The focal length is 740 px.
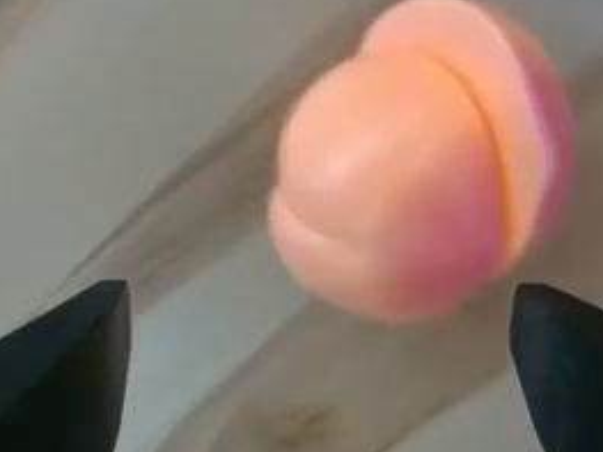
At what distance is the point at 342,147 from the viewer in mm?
133

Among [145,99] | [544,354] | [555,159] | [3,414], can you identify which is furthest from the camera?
[145,99]

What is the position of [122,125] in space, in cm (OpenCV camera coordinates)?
(-4.1, -2.3, 16.6)

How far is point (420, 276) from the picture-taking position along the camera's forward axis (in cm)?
13.2

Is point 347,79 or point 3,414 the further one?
point 347,79

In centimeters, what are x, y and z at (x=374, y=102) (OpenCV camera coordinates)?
(1.3, -2.3, 13.5)

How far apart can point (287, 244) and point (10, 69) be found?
7.8cm

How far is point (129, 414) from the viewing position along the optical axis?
0.189 m

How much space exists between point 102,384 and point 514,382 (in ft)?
0.381

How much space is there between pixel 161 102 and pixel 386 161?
5.9cm

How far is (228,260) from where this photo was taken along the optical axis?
6.87 inches

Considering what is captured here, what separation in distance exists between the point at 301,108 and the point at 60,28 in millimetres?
61

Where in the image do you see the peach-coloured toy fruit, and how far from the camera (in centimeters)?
(423, 154), 13.0 centimeters

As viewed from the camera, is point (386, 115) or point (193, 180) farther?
point (193, 180)

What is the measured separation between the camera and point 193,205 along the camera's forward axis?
0.171 m

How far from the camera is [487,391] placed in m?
0.180

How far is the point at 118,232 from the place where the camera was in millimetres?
174

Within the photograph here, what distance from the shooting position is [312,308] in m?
0.177
